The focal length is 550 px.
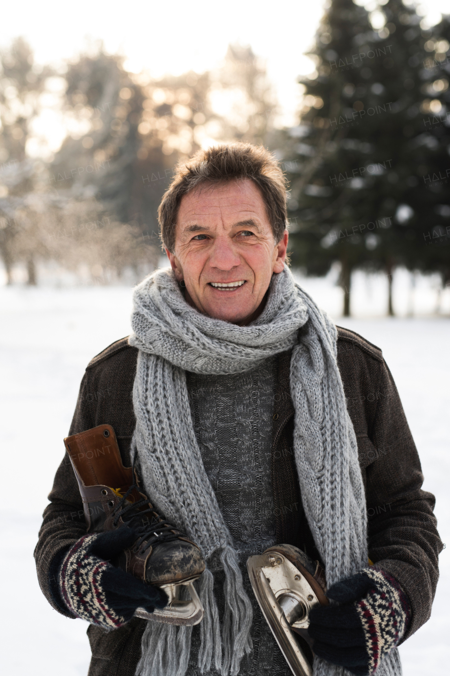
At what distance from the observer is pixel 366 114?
568 inches

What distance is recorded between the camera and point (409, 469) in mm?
1649

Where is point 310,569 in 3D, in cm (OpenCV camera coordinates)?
(23, 62, 149)

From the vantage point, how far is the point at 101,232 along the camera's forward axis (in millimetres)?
17995

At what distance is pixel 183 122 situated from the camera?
27.4 m

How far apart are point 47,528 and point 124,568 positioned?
0.32 m

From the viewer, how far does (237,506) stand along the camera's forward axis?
1640 mm

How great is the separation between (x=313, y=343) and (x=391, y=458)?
41 centimetres

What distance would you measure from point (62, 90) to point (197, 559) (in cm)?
1931

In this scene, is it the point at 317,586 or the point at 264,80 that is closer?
the point at 317,586

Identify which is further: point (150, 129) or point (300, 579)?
point (150, 129)

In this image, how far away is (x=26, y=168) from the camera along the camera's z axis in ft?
42.9

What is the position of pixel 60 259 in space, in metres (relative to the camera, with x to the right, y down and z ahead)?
(-4.43, -2.10, 14.92)

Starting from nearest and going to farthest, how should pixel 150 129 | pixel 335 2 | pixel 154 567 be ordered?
pixel 154 567, pixel 335 2, pixel 150 129

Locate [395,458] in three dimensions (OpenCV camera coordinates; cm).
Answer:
(51, 36, 165)

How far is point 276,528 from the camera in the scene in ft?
5.29

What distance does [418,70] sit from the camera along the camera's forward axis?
15.0 m

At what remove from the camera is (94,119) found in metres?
21.0

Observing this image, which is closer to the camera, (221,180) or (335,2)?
(221,180)

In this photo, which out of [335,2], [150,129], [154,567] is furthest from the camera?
[150,129]

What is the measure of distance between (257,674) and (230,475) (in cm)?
53

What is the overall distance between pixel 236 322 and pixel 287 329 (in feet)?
0.60

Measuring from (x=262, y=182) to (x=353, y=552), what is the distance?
111 centimetres
